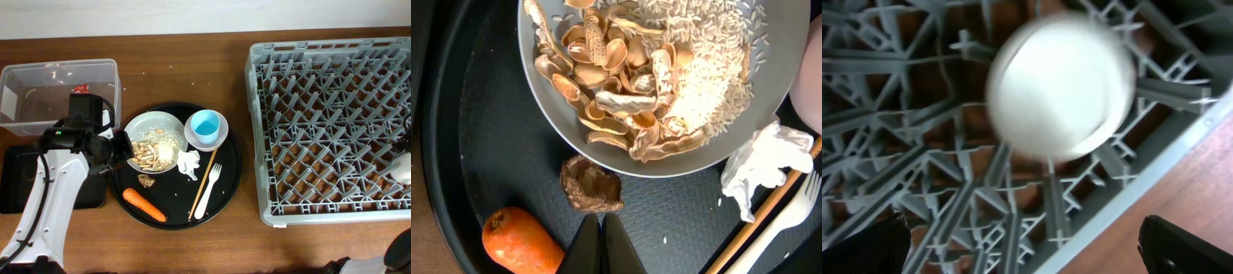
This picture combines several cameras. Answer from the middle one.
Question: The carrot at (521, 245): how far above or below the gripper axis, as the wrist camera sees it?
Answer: Down by 0.078 metres.

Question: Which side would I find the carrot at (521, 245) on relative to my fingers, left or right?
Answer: Left.

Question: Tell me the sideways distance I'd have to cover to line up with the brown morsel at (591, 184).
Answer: Left by 0.008 metres.

